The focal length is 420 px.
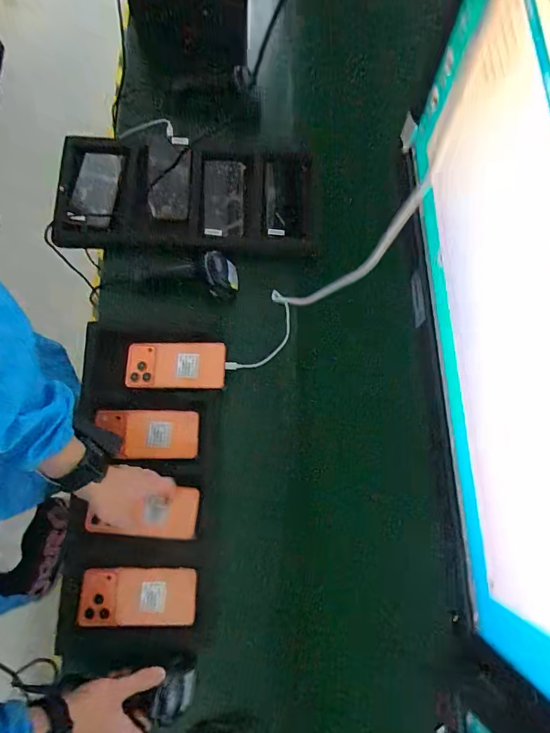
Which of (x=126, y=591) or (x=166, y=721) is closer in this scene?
(x=166, y=721)

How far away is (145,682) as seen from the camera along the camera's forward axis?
0.530 m

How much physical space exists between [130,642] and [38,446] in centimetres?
35.0

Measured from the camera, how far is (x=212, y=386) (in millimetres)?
694

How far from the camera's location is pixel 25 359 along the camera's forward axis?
0.420 meters

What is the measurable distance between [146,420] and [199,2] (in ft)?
2.633

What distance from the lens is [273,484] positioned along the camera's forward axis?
687 millimetres

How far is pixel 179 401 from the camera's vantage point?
27.28 inches

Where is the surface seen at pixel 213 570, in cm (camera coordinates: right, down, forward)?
(-9.4, 31.0, 63.8)

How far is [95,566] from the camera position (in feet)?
2.003

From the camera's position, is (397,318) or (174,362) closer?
(397,318)

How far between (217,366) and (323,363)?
175 millimetres

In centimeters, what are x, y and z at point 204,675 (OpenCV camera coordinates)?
(-10.1, 44.1, 59.7)

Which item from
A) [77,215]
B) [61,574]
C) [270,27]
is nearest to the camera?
[61,574]

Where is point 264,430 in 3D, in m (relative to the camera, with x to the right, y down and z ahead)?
(-0.018, 0.106, 0.697)

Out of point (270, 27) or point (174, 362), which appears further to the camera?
point (270, 27)

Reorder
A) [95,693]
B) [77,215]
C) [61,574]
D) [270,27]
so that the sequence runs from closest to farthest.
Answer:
[95,693], [61,574], [77,215], [270,27]

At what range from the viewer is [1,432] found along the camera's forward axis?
0.414 meters

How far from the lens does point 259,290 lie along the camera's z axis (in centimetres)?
73.8

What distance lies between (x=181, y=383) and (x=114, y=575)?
300 mm

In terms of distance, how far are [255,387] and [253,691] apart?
0.442 m

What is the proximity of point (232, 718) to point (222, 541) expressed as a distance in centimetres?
23.0

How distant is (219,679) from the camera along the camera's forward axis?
600 mm
